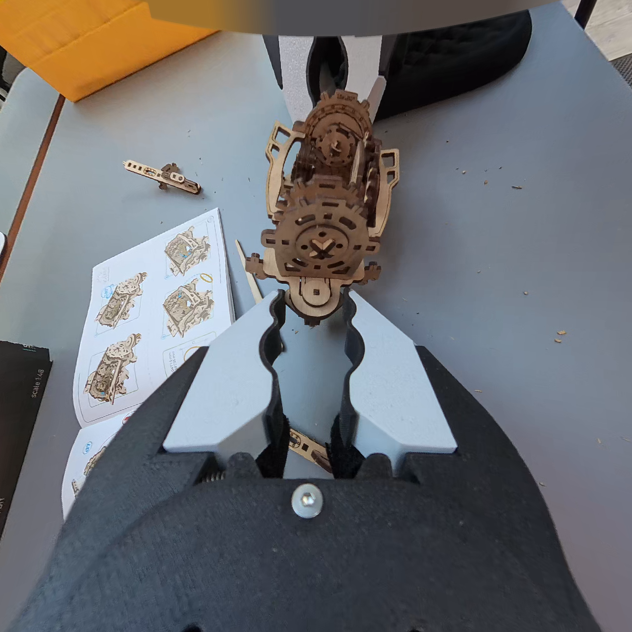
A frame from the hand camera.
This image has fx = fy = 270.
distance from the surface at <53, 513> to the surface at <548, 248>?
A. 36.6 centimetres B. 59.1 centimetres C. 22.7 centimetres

A

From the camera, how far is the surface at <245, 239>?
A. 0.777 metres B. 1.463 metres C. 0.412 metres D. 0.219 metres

D

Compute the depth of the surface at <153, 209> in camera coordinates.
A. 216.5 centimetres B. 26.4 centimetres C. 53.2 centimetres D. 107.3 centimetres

B

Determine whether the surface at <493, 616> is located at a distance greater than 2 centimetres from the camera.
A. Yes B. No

A

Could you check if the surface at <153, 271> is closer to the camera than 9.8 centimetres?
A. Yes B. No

B

